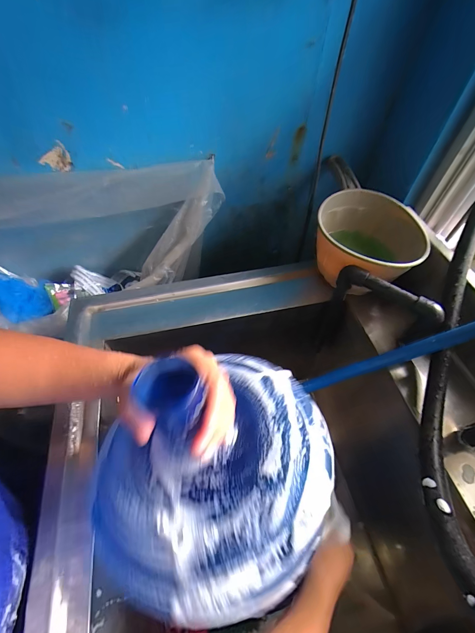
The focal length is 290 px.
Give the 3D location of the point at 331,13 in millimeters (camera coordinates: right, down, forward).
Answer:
(130, -420, 402)

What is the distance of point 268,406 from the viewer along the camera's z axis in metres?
0.301

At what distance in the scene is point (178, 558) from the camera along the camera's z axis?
22.9 centimetres

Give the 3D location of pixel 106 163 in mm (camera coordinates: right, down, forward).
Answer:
(-233, -272, 515)

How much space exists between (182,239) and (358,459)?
728 millimetres

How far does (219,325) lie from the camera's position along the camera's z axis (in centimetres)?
50.1

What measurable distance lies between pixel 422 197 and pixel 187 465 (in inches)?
22.85

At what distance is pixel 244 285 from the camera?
539 mm

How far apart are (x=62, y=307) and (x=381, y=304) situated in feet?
1.963

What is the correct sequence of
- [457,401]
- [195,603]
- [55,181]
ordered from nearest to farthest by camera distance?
[195,603] < [55,181] < [457,401]

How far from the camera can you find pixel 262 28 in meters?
0.401

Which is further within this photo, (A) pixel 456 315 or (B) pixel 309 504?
(A) pixel 456 315

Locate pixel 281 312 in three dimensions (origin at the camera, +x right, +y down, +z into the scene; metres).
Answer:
(0.078, -0.007, 0.513)

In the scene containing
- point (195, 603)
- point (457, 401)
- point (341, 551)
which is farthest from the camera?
point (457, 401)

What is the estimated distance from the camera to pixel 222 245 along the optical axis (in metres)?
0.700

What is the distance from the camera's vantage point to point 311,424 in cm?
30.5

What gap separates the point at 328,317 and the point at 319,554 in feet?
1.171

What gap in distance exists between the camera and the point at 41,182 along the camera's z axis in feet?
1.673

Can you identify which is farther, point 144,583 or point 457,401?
point 457,401

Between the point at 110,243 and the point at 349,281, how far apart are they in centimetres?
50.5

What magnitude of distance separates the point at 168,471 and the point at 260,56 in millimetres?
564

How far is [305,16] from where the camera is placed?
15.80 inches
